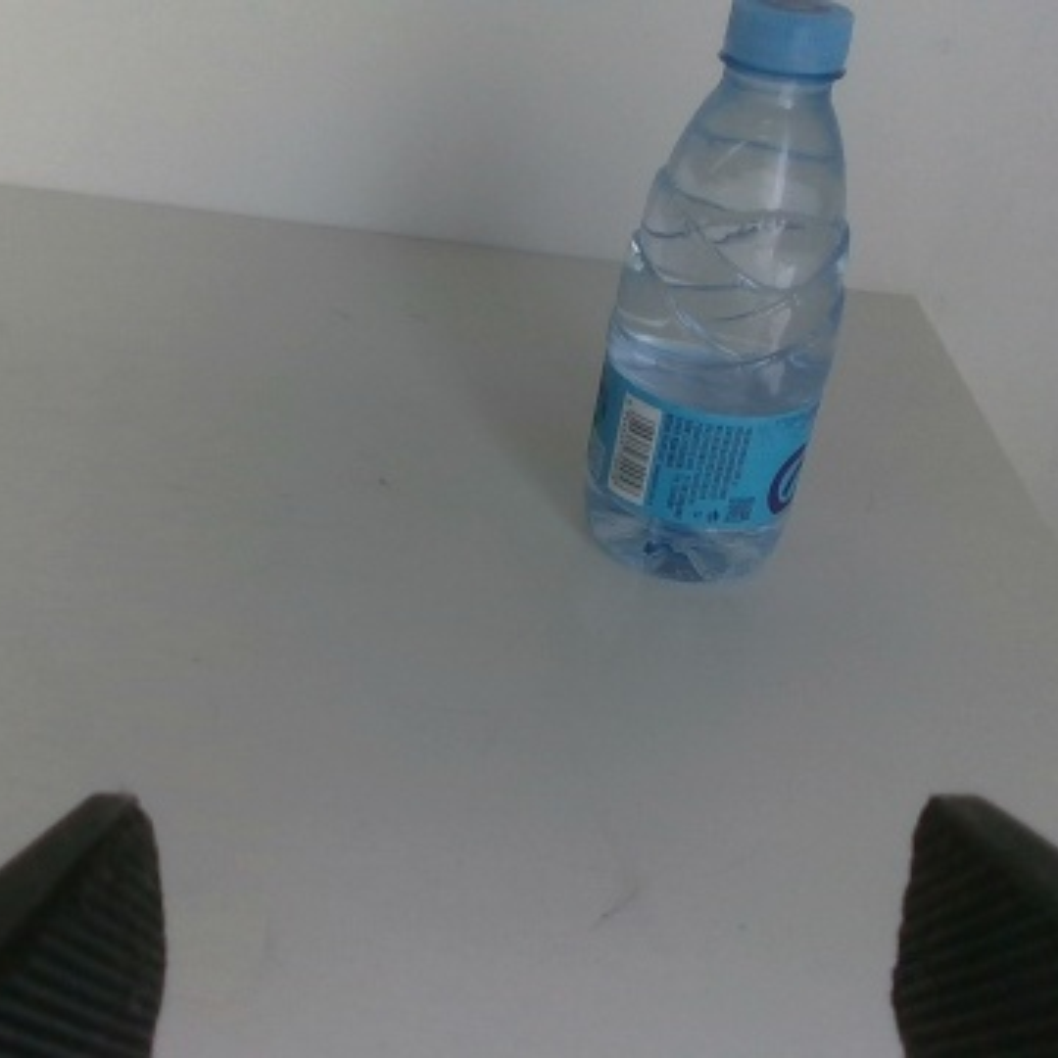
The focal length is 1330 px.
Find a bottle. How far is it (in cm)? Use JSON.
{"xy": [727, 307], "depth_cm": 36.6}
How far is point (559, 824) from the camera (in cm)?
32.9
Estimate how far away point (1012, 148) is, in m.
0.583
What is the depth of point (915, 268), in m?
0.618
